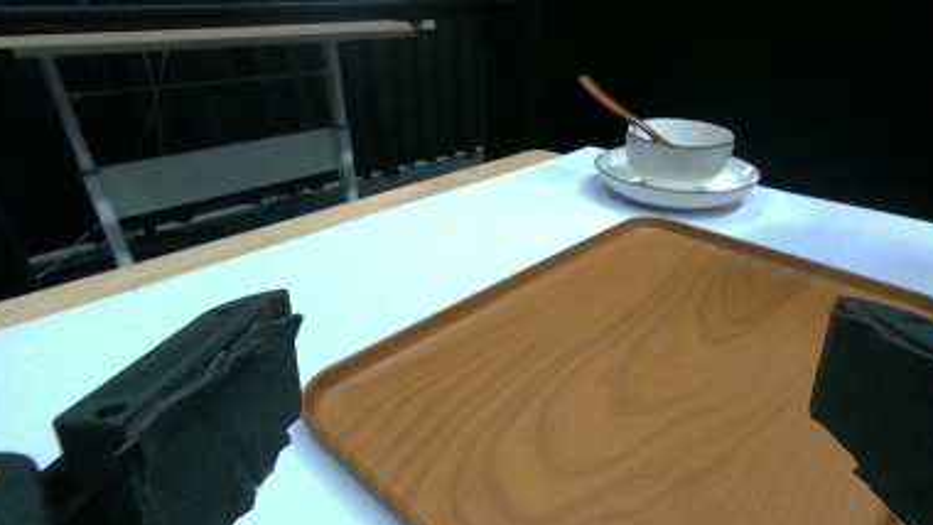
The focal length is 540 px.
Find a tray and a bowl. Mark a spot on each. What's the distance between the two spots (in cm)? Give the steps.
Tray: pixel (573, 423), depth ≈ 28.4 cm
Bowl: pixel (676, 165), depth ≈ 54.4 cm
Gap in the image plane ≈ 24.4 cm
Depth gap = 54.4 - 28.4 = 26.0 cm
Total distance = √(gap in the image plane² + depth gap²) = √(24.4² + 26.0²) = 35.7 cm
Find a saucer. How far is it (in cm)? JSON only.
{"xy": [732, 185], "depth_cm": 55.9}
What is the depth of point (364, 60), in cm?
224.1
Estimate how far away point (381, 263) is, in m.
0.451
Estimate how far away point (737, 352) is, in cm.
34.0
